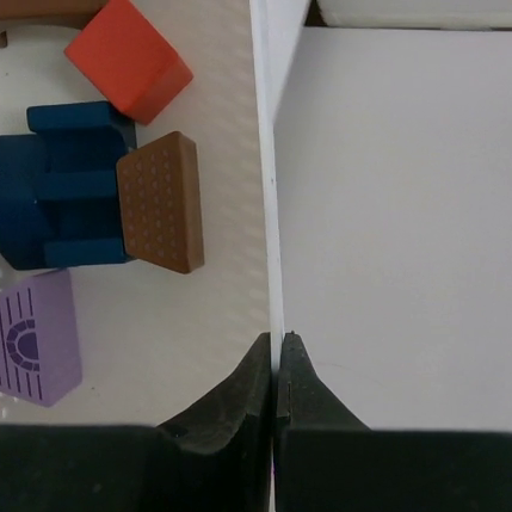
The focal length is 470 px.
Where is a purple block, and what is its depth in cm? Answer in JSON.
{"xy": [29, 333], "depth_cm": 20.7}
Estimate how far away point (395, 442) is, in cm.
3.3
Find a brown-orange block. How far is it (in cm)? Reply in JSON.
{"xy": [137, 71], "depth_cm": 19.3}
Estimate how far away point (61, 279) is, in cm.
21.8
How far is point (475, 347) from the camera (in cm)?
41.2
